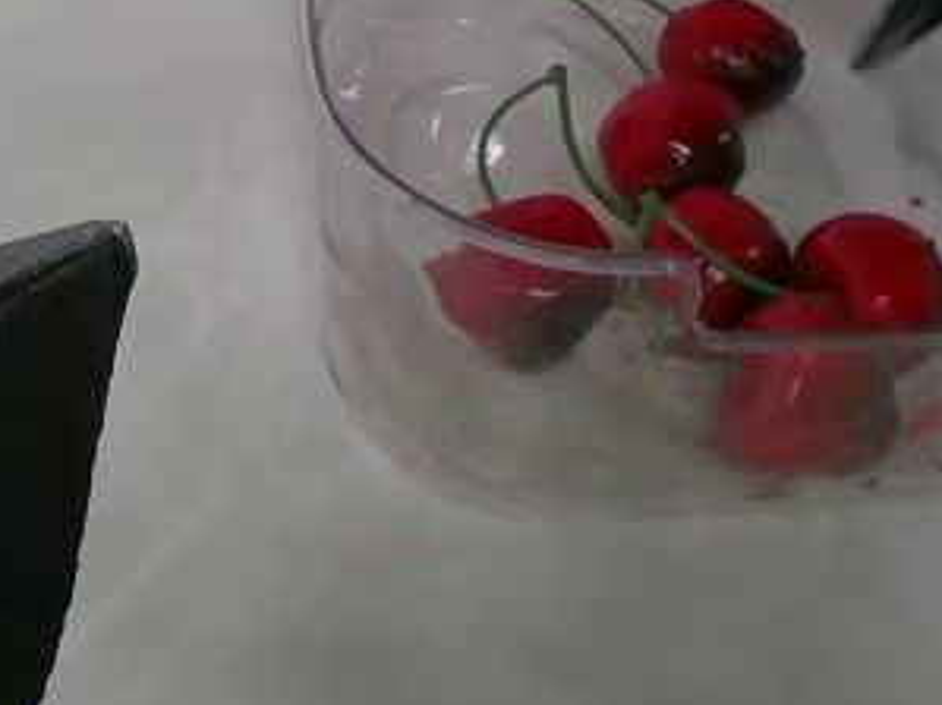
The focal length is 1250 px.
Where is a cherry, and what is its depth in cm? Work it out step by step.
Location: (732, 45)
Endpoints: (668, 19), (799, 80)
Size in the image = √((799 - 668)² + (80 - 19)²) = 145 px
Real size ≈ 3.3 cm
Depth = focal length × real size / size in the image = 1250 × 3.3 / 145 = 28.4 cm
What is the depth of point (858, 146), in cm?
27.9
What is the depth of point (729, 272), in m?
0.230
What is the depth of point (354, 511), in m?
0.204
